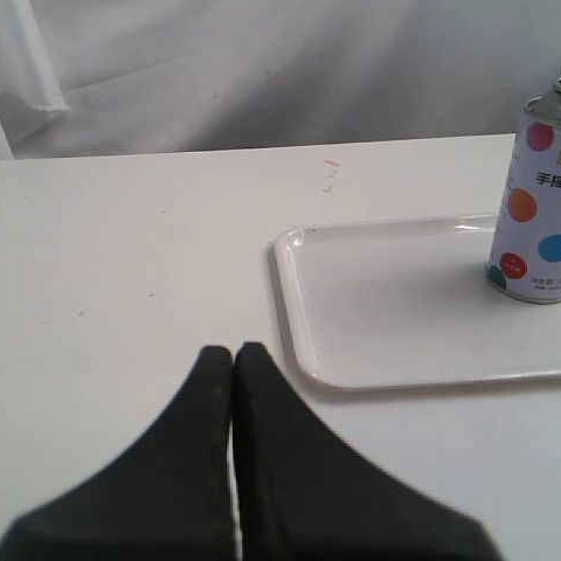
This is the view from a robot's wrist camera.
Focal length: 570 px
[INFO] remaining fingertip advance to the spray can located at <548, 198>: 27cm.
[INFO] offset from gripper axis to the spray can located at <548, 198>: 21cm right; 3cm down.
